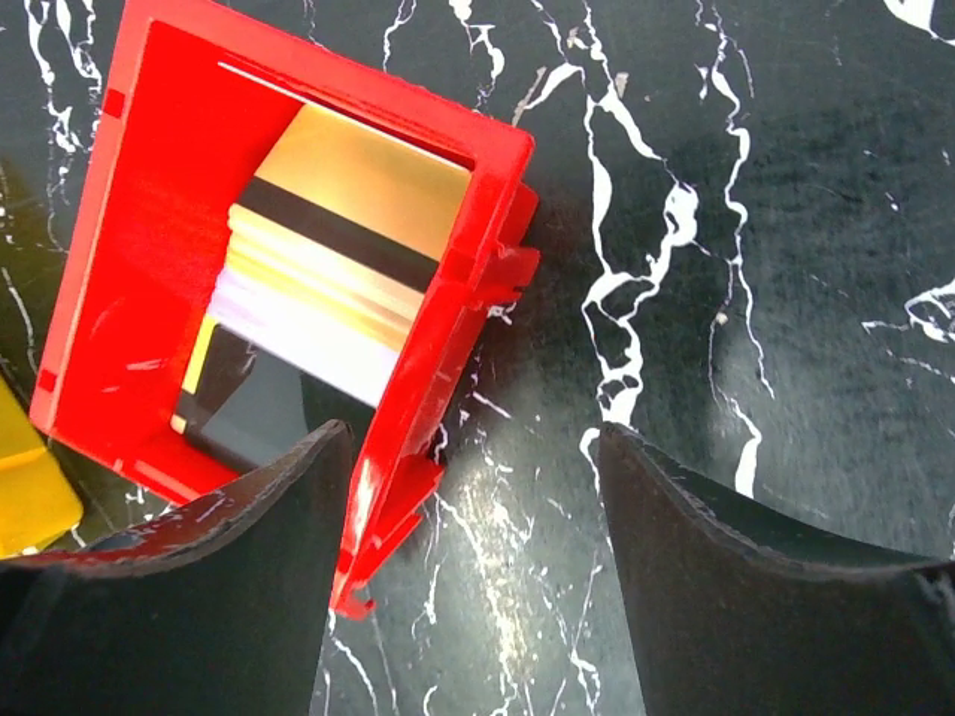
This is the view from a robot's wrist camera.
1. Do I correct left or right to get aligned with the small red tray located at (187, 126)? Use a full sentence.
Horizontally, the small red tray located at (187, 126) is offset from the gripper to the left.
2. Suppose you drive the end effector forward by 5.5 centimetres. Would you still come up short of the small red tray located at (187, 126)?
Yes
